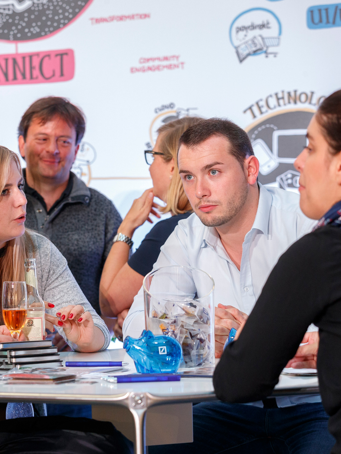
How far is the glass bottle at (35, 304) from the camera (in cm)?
396.7
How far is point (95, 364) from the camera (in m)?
3.83
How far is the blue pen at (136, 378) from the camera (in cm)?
364.8
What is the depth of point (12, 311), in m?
3.88
